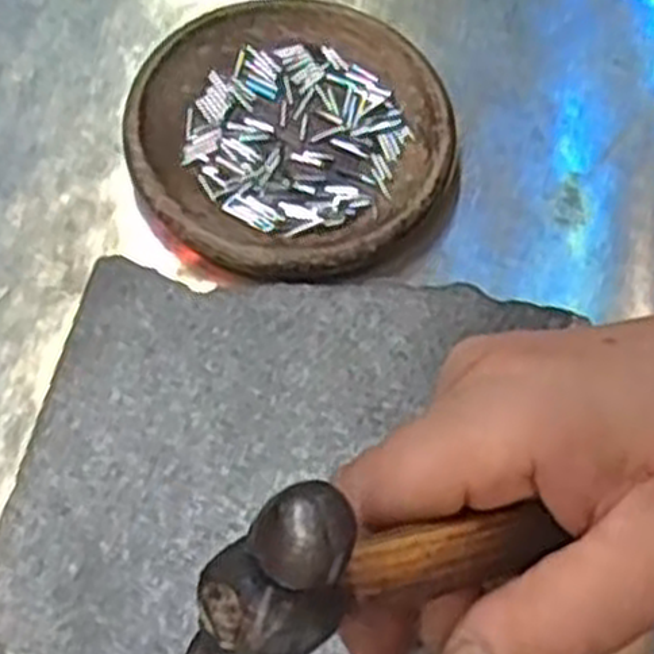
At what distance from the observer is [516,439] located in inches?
8.79

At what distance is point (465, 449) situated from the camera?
0.737 feet

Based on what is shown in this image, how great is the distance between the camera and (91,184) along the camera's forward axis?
39.0 centimetres

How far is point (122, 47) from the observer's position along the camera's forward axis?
413mm

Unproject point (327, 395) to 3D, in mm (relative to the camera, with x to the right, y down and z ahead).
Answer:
(0, 19, 302)

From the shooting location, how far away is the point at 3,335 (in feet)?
1.20

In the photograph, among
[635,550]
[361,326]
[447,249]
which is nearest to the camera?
[635,550]

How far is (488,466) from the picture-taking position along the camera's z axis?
225 mm

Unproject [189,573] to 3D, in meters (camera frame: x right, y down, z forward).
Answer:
(-0.035, 0.063, 0.281)

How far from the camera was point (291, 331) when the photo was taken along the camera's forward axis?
309 mm

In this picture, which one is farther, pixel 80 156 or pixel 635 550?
pixel 80 156

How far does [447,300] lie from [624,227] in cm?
10.6

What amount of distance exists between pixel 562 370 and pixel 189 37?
0.23m

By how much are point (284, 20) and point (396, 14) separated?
0.164 ft

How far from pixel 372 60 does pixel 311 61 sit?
0.075ft

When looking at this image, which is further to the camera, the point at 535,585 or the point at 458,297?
the point at 458,297

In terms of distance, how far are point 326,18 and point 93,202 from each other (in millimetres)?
111

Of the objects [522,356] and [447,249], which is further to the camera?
[447,249]

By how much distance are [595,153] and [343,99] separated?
9.6 cm

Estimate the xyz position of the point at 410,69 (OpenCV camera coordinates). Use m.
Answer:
(0.031, -0.095, 0.395)

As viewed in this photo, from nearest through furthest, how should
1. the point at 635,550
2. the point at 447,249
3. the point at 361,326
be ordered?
1. the point at 635,550
2. the point at 361,326
3. the point at 447,249

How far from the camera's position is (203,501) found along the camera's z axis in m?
0.29

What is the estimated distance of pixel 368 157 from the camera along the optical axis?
1.272 feet
